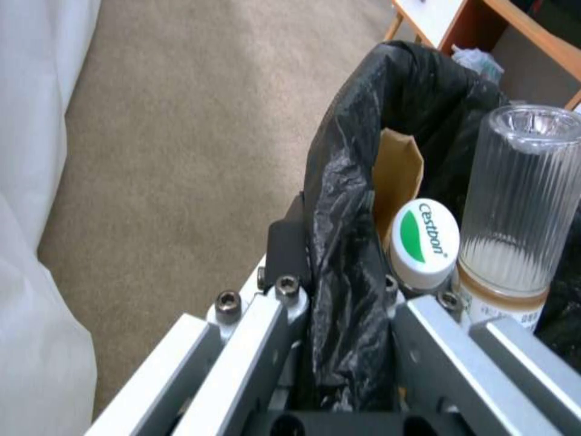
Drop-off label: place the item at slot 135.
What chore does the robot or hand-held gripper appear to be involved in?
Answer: handling trash at a bin
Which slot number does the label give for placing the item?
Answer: 135
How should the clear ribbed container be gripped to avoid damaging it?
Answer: gently, around its sides
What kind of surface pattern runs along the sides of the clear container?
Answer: vertical ribs
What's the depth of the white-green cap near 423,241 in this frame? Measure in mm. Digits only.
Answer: 128
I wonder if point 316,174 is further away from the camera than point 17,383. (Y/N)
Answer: N
